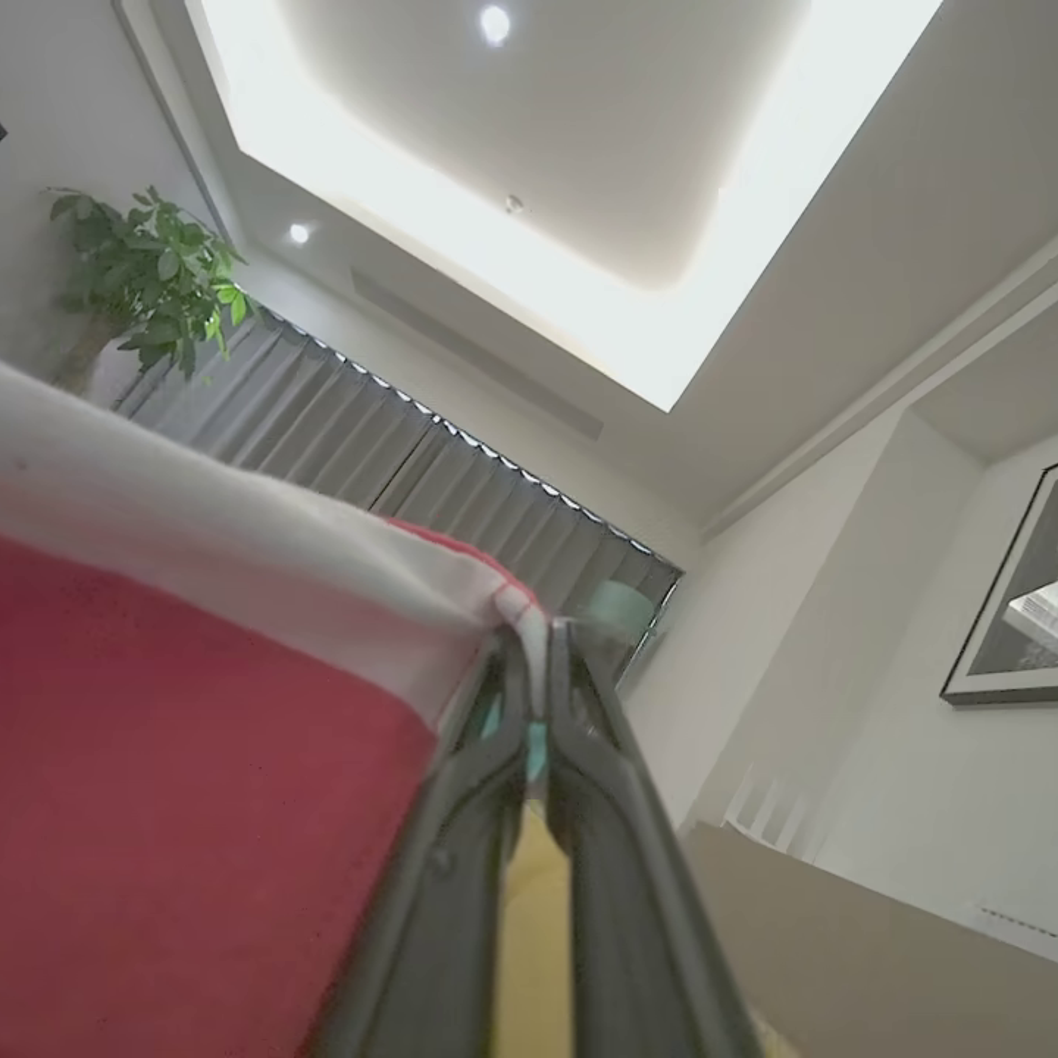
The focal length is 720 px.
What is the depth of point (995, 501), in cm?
181.3
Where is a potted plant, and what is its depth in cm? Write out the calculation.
Location: (155, 291)
Opposite edges: (148, 187), (153, 365)
Span in pixels = √((153 − 148)² + (365 − 187)²) = 178 px
Actual span ≈ 73.9 cm
Depth = focal length × actual span ÷ span in pixels = 720 × 73.9 ÷ 178 = 298.9 cm
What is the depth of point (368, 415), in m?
3.836
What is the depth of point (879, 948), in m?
0.892
